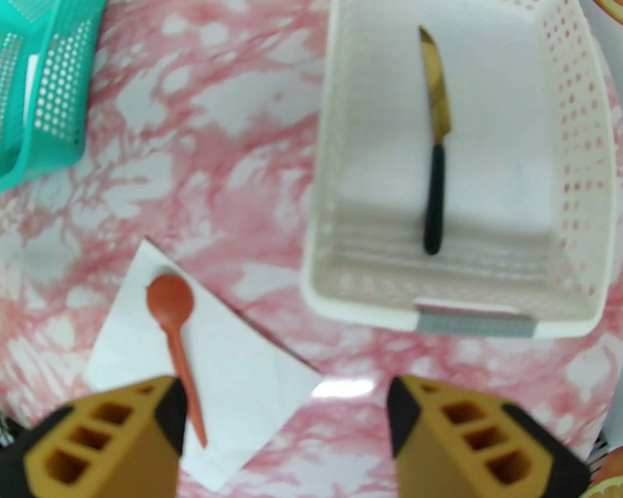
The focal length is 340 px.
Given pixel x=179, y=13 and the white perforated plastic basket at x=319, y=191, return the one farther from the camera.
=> pixel x=179, y=13
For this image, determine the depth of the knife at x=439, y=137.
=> 23.2 centimeters
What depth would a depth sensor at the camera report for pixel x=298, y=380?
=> 26.3 centimeters
